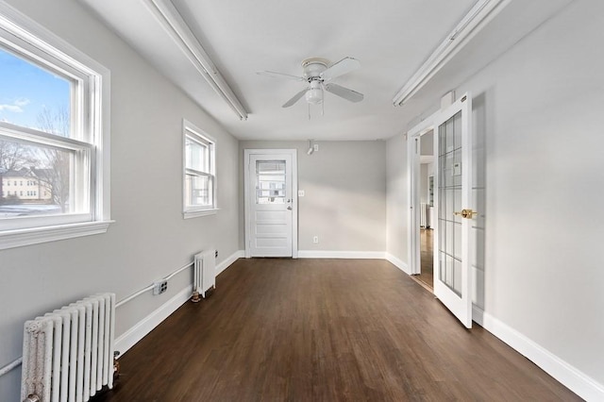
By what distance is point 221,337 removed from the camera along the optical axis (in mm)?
2320

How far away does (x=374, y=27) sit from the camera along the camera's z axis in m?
1.90

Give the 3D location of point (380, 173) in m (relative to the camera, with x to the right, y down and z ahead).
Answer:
(1.58, -0.56, 5.40)

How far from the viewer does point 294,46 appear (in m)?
2.12

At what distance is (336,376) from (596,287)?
1.63m

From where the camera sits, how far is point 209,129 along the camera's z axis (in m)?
3.81

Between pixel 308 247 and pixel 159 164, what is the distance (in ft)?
11.5

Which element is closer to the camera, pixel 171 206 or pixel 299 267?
pixel 171 206

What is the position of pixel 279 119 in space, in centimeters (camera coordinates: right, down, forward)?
(-33, -121, 401)

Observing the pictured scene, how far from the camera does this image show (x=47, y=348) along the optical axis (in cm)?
124

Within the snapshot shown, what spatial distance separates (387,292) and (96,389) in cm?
300

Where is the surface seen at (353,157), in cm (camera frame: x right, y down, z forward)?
(103, -88, 541)

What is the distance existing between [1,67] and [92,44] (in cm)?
58

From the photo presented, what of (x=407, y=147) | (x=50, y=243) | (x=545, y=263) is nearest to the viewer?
(x=50, y=243)

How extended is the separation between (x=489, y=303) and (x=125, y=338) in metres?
3.06

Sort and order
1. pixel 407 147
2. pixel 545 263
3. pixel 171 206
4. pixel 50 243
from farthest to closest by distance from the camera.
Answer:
pixel 407 147 → pixel 171 206 → pixel 545 263 → pixel 50 243

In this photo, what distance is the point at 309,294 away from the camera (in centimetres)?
337

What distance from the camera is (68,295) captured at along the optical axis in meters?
1.56

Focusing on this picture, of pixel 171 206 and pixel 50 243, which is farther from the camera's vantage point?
pixel 171 206

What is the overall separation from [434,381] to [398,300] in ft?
4.79

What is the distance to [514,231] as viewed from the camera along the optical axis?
7.01 feet

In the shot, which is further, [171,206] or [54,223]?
[171,206]

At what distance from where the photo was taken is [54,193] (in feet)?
5.15
